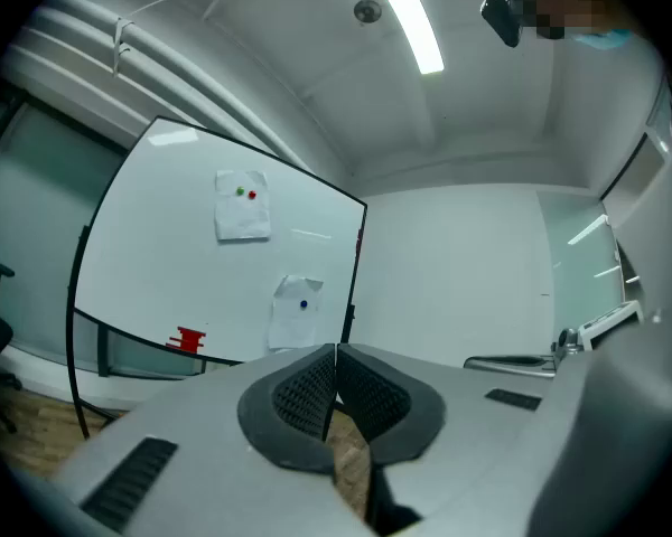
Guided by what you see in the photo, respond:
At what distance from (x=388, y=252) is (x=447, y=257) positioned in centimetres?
59.8

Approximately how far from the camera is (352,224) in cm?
87.6

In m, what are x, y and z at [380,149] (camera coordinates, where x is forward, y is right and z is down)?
(2.171, 0.671, -1.798)

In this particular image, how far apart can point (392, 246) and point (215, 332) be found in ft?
5.487

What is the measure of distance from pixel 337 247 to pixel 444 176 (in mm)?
1772

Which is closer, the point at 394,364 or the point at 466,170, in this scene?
the point at 394,364

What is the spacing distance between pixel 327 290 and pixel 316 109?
7.926 feet

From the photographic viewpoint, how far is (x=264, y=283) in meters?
0.632

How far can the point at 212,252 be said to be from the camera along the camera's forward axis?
0.539 meters

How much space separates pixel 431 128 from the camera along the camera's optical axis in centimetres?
152.5

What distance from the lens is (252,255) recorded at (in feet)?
2.023

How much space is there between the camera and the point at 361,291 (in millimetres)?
1795

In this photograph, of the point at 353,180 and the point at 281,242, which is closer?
the point at 281,242

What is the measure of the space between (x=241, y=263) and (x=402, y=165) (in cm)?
236.6

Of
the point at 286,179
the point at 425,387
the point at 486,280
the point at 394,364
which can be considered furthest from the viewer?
the point at 486,280

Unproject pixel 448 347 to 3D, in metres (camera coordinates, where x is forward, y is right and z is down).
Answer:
(1.177, 0.922, 0.658)

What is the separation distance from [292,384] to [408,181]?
2.341m

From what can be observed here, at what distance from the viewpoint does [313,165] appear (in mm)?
1970

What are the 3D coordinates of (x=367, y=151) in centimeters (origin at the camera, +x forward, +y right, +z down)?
(226.3, 49.8, -181.4)

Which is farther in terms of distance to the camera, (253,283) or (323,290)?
(323,290)

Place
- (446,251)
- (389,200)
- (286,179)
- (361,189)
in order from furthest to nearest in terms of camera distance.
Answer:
1. (361,189)
2. (389,200)
3. (446,251)
4. (286,179)

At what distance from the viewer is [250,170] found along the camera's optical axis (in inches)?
24.44

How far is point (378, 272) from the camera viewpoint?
5.742ft
